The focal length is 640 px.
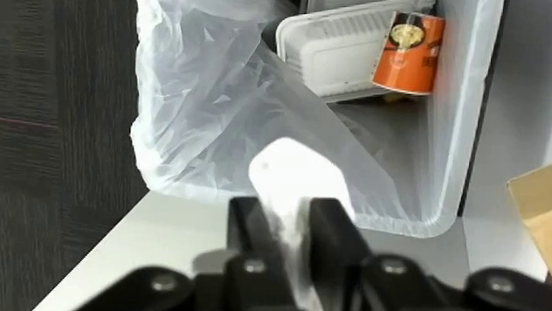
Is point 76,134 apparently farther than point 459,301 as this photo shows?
Yes

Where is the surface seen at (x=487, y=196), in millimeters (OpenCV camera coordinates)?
(357, 71, 1173)

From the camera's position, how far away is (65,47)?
63.31 inches

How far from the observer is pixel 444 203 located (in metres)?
0.74

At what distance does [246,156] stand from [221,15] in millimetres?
203

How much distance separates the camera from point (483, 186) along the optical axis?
1.23m

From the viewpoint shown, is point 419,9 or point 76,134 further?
point 76,134

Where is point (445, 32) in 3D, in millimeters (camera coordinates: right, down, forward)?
(232, -172, 960)

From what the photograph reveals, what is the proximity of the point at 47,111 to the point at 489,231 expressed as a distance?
3.766ft

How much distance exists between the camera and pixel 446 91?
0.81 metres

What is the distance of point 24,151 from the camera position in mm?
1744

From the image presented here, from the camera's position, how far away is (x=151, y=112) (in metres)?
0.77

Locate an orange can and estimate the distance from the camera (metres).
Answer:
(407, 55), 0.994 metres

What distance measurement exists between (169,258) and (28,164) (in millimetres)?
860

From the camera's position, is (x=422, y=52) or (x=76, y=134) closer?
(x=422, y=52)

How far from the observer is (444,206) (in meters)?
0.74

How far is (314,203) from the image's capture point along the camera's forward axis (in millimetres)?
167

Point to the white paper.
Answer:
(293, 168)

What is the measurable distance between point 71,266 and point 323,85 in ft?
3.71
